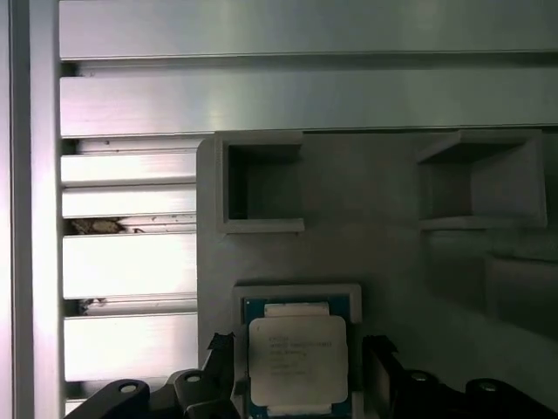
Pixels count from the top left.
the surface at (255, 292)–the surface at (384, 168) distance (cm)	8.7
range to the surface at (533, 392) (cm)	16.9
Distance (the surface at (431, 260), the surface at (322, 244)) (cm)	5.4
line length the surface at (352, 23) to the surface at (94, 57) (cm)	13.3
the surface at (94, 57) distance from lens (cm)	17.3
the surface at (322, 244) depth estimate (cm)	16.7
